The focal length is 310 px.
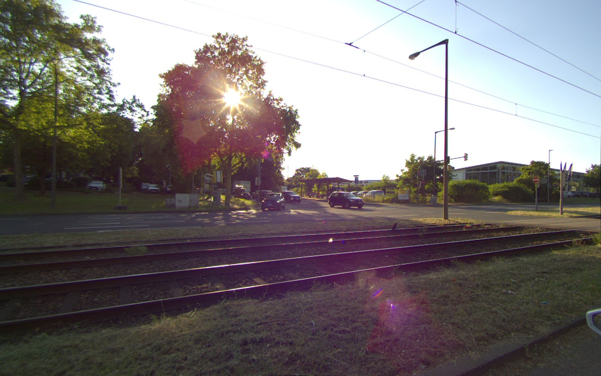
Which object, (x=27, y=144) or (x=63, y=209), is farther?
(x=27, y=144)

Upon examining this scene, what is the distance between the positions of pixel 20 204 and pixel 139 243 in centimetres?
2080

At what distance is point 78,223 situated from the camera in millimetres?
13634

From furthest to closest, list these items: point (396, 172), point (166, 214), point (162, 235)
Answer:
point (396, 172)
point (166, 214)
point (162, 235)

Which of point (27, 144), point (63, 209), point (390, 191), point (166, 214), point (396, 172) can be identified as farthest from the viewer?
point (396, 172)

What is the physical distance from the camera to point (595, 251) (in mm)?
7203

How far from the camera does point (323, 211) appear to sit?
80.7 ft

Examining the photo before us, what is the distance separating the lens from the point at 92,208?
22603mm

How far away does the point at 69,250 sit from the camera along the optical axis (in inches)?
293

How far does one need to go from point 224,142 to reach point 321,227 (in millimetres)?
37541

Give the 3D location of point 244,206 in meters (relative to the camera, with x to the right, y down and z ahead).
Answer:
(-5.58, 1.54, 29.43)

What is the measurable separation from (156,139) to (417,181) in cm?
3815

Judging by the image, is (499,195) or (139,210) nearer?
(139,210)

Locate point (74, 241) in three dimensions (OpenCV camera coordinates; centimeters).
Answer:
(-612, 132, 827)

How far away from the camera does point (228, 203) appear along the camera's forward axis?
105 ft

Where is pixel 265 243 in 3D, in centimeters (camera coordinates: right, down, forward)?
(-114, 156, 946)

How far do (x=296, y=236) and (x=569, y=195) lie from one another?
8897 cm

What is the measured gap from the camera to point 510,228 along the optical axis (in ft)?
45.6

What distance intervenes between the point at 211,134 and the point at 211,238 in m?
28.9

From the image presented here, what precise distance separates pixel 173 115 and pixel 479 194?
48.4 metres

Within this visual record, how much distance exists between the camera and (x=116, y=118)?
84.5ft

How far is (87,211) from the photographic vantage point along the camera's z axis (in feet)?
72.2
